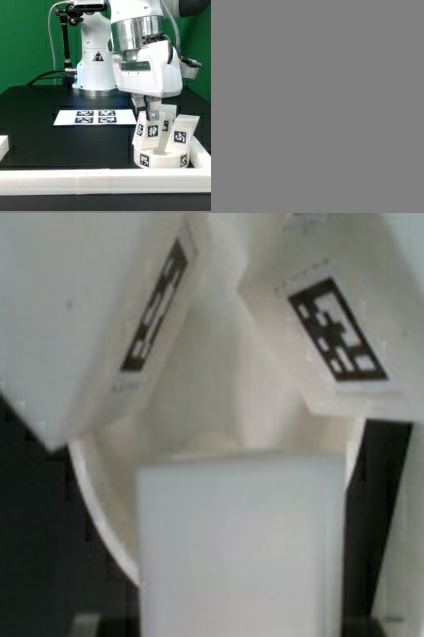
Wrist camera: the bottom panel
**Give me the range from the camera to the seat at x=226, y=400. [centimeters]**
The depth is 15 cm.

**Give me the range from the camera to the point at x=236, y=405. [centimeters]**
The depth is 15 cm.

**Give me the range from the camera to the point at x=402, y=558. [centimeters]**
The depth is 16 cm.

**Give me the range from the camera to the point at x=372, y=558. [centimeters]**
The depth is 18 cm.

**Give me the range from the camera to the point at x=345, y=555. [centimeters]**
The depth is 18 cm.

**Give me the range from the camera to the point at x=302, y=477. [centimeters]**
The depth is 7 cm.

